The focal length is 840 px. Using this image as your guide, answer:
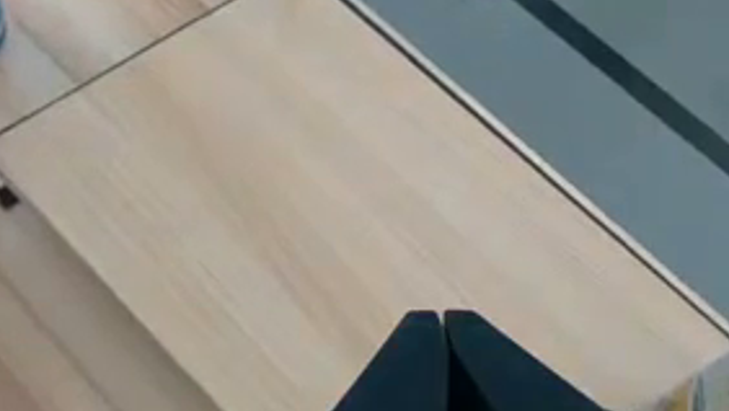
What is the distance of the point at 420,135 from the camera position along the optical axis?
1.397ft

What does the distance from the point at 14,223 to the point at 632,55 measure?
1.581 metres

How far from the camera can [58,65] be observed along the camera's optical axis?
1.508 feet

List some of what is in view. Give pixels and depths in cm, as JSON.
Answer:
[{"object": "shelf", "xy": [324, 140], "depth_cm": 41.3}]

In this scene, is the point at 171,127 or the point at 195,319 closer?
the point at 195,319

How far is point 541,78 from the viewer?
168.4cm

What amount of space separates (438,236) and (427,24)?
1.358 m

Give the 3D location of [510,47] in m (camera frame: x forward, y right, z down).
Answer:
(1.710, 0.298, -0.322)

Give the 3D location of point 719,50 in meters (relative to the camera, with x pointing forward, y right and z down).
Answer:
(1.827, 0.780, -0.340)

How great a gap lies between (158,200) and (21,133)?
0.071 meters

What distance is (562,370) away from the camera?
0.377 m

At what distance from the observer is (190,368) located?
0.346m

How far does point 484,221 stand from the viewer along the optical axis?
408 millimetres

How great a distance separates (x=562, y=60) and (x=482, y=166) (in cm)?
137.2

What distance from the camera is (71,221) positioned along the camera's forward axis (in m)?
0.367

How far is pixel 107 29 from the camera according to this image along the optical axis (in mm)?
478

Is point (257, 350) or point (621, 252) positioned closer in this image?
point (257, 350)

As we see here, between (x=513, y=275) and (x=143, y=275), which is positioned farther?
(x=513, y=275)
